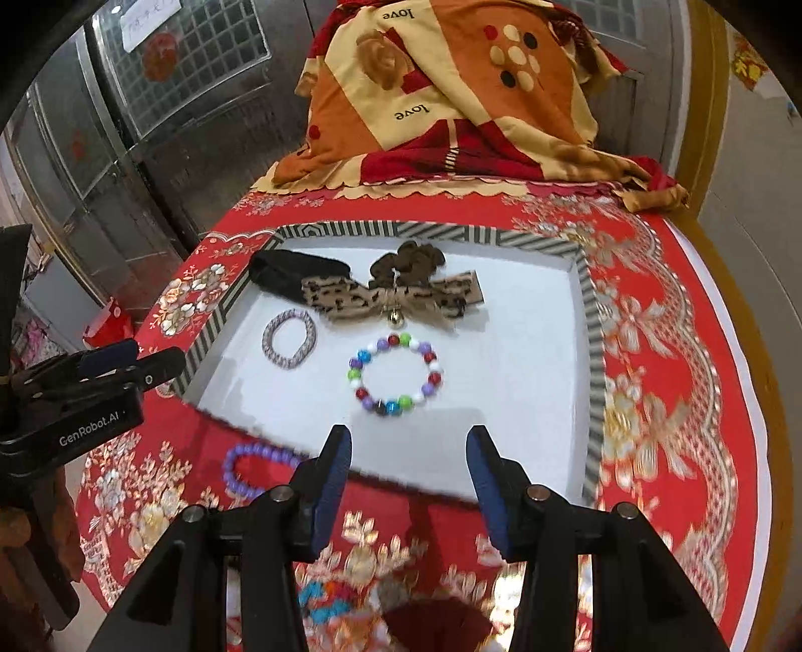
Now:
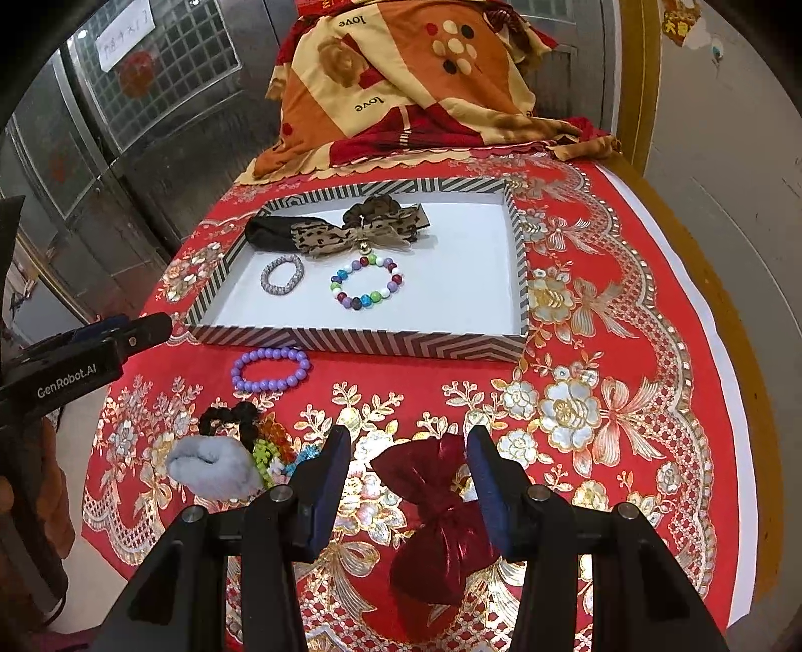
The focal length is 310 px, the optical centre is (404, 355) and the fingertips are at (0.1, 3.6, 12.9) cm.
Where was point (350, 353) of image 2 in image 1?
[368, 478]
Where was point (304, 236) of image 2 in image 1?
[318, 294]
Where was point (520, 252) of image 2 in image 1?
[594, 352]
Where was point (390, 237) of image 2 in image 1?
[430, 310]
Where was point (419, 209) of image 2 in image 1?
[473, 280]
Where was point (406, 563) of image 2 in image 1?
out of view
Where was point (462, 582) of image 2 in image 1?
out of view
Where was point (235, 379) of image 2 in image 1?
[227, 474]
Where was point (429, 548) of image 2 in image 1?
out of view
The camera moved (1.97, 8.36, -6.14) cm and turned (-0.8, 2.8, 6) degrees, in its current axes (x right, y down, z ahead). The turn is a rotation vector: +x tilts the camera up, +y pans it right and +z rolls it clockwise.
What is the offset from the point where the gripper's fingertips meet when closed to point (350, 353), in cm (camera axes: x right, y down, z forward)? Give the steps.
Same point in image 1: (368, 478)
Lens distortion: small
Without the rotation = (368, 478) rotated by (0.8, -2.8, -6) degrees = (366, 478)
Disparity in y = 478 - 353 = 125 px
Pixels from centre = 478 - 355 = 123 px
Depth = (focal length × move down - pixels from centre × move ahead) / disparity = (310 × 8.36 - 123 × (-6.14)) / 125 = (2591.6 - (-755.22)) / 125 = 3346.82 / 125 = 26.8 cm
Right of the camera = (x - centre x) × depth / focal length = (350 - 404) × 26.8 / 310 = -4.7 cm
Down from the camera = (y - centre y) × depth / focal length = (353 - 355) × 26.8 / 310 = -0.2 cm
From the fingertips = (right, down, depth) - fingertips = (-4.7, -0.2, 26.8) - (0.1, 3.6, 12.9) = (-4.8, -3.8, 13.9) cm
If I closed now, would that point be between the fingertips? no
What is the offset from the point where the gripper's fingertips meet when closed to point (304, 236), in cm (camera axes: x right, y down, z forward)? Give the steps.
Same point in image 1: (318, 294)
Lens distortion: too large to triangulate
Depth ≈ 30.6 cm
Right of the camera ≈ -10.9 cm
Down from the camera ≈ -13.0 cm
From the fingertips = (right, down, depth) - fingertips = (-10.9, -13.0, 30.6) - (0.1, 3.6, 12.9) = (-11.0, -16.6, 17.7) cm
If I closed now, would that point be between the fingertips? no
